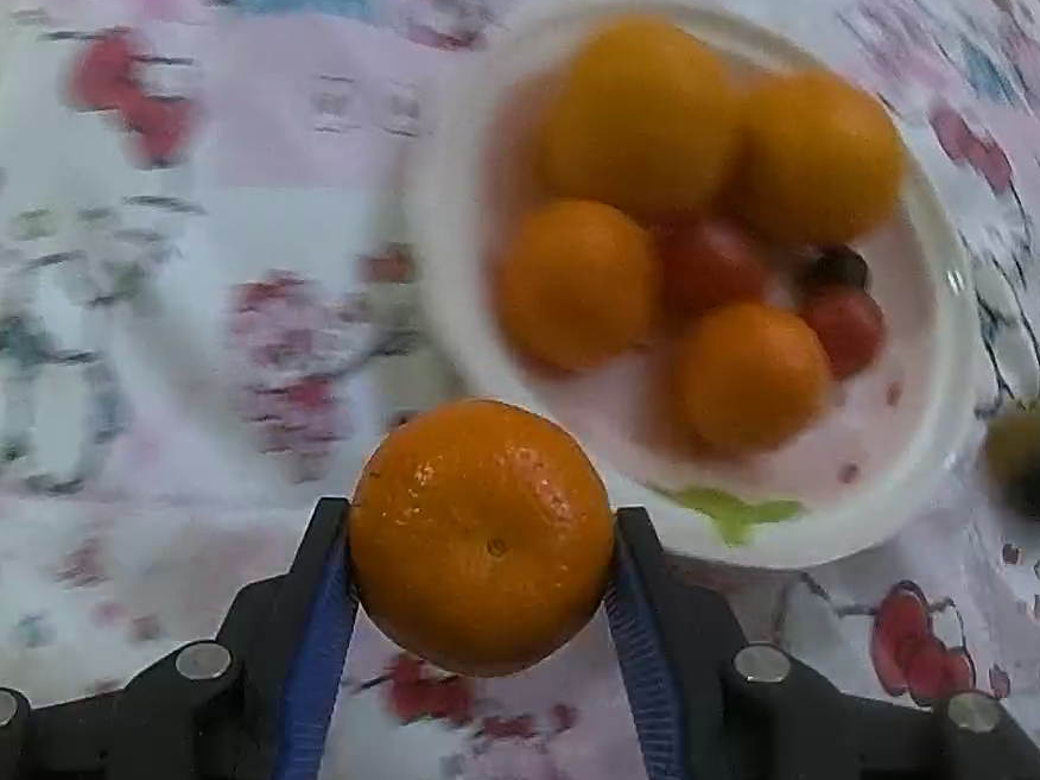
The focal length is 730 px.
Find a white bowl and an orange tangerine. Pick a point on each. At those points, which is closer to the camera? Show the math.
White bowl: at (943, 279), depth: about 22.6 cm
Orange tangerine: at (481, 533), depth: about 9.8 cm
Depths: 9.8 < 22.6
Closer to the camera: orange tangerine
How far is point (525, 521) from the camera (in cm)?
9.9
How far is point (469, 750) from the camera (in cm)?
16.6
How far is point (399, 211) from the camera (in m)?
0.202
